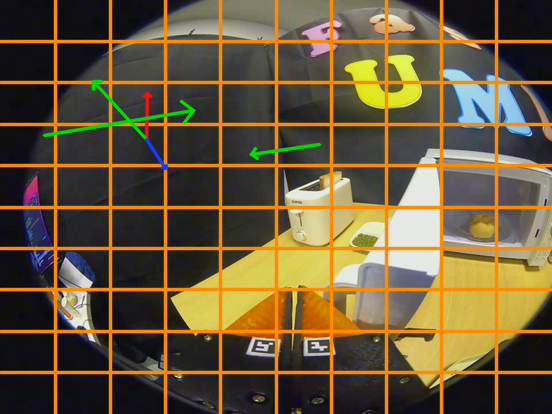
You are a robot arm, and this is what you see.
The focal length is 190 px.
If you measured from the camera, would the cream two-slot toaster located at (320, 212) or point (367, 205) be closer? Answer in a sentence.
Between the cream two-slot toaster located at (320, 212) and point (367, 205), the one that comes first in depth is the cream two-slot toaster located at (320, 212).

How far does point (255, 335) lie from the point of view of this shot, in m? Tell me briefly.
The distance between the lens and point (255, 335) is 0.074 metres.

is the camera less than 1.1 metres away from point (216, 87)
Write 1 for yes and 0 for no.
1

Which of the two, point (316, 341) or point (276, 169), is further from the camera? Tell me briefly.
For point (316, 341) versus point (276, 169), the deeper object is point (276, 169).

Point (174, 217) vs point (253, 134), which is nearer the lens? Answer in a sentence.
In the depth comparison of point (174, 217) and point (253, 134), the closer one is point (174, 217).

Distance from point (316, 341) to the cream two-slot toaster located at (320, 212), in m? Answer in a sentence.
Measured in 3D, the distance from the cream two-slot toaster located at (320, 212) to point (316, 341) is 0.397 metres.

